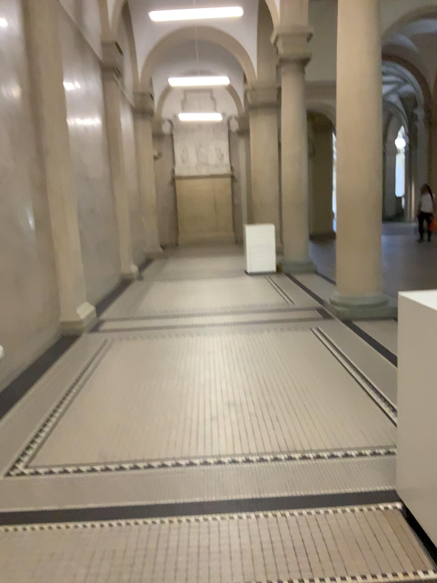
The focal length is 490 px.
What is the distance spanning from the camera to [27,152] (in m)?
4.94

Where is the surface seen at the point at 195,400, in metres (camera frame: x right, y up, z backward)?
(-0.17, -0.82, -3.60)

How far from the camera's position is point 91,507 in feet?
7.82

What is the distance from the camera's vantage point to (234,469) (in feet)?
8.71

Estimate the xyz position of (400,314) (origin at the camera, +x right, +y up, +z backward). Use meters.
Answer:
(0.78, -0.11, -2.11)

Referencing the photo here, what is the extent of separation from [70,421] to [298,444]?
1555 millimetres

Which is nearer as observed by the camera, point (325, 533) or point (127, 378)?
point (325, 533)

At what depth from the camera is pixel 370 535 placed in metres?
2.08

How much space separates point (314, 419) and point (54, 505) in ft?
5.38

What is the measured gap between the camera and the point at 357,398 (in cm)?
348

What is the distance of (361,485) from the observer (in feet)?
8.03

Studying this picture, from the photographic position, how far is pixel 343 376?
394 centimetres

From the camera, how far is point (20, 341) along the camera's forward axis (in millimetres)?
4539

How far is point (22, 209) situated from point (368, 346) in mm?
3558

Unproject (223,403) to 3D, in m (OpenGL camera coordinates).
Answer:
(0.03, -0.82, -3.53)

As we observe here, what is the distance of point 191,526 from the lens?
220cm

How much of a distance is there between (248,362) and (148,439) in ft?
5.16

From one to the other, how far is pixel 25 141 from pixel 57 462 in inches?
132

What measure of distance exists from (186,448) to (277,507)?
2.52 feet
